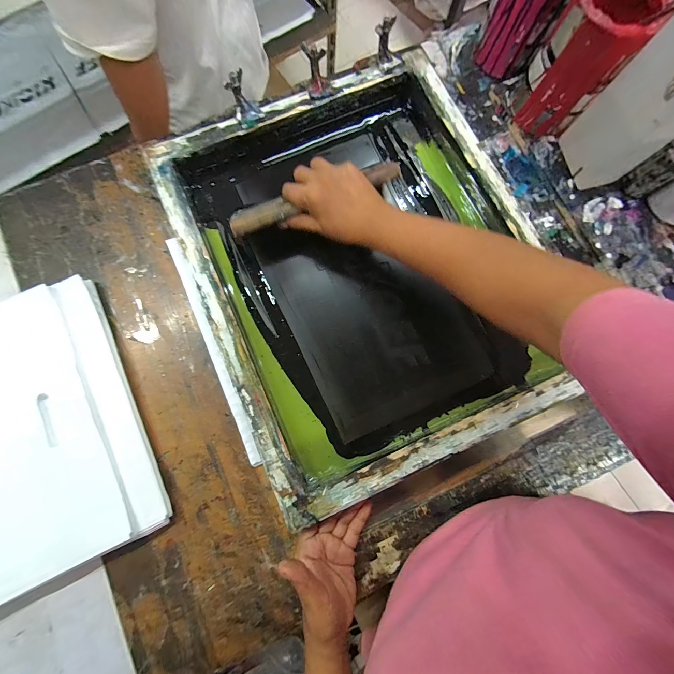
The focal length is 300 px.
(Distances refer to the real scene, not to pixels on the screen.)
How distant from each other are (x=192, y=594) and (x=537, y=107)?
83.0 cm

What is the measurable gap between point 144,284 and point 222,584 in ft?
1.417

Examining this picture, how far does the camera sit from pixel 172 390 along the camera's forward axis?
423mm

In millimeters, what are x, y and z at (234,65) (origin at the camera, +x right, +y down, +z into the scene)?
(-189, -503, 548)

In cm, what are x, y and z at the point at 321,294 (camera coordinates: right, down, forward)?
(-2.3, -6.2, 43.3)

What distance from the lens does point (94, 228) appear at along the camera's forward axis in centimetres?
46.7

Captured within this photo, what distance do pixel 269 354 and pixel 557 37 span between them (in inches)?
22.02

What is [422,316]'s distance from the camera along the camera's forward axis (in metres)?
0.427

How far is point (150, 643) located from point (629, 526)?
1.750ft

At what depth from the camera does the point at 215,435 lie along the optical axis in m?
0.415

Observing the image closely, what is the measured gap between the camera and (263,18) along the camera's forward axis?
1.057m

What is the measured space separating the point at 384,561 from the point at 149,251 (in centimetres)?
55.9

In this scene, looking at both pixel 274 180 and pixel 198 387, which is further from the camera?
pixel 274 180

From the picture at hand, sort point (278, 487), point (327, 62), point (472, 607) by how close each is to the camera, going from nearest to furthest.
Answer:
point (472, 607) < point (278, 487) < point (327, 62)

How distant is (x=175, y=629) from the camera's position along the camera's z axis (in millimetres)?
376

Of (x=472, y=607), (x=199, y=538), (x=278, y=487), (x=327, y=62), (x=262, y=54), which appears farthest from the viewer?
(x=327, y=62)

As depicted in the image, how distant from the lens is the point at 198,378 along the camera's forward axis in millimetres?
429

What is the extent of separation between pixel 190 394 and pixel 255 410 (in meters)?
0.123

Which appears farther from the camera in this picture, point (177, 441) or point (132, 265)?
point (132, 265)

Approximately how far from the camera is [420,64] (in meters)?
0.460

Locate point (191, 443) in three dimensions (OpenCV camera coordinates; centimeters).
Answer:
(-20.2, 14.8, 41.1)

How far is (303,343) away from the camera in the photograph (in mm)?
419

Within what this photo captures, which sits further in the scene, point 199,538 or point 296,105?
point 296,105
